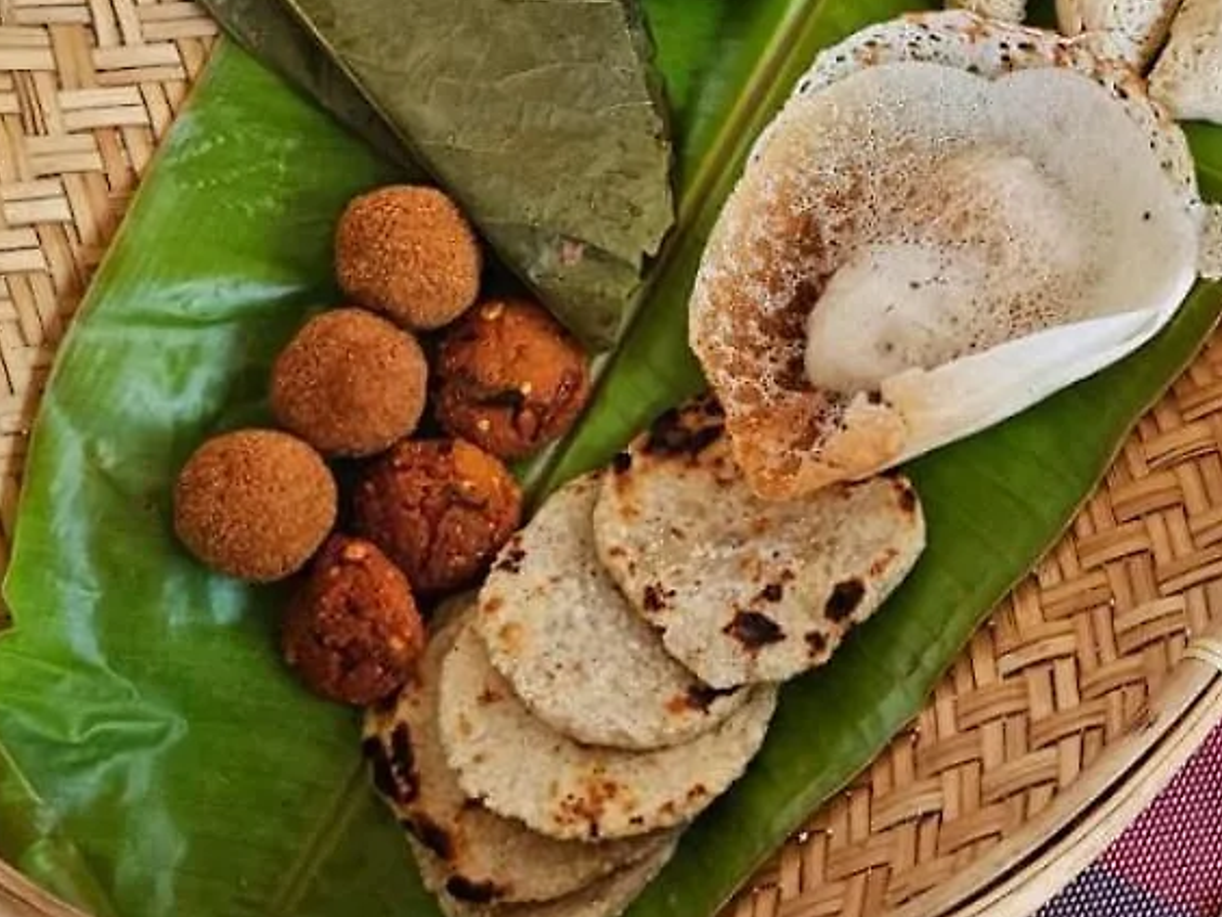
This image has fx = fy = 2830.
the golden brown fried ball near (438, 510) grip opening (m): 0.045
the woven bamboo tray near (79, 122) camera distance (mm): 843
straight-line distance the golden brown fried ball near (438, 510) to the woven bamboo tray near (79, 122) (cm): 16.0
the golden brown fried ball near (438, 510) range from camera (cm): 81.9
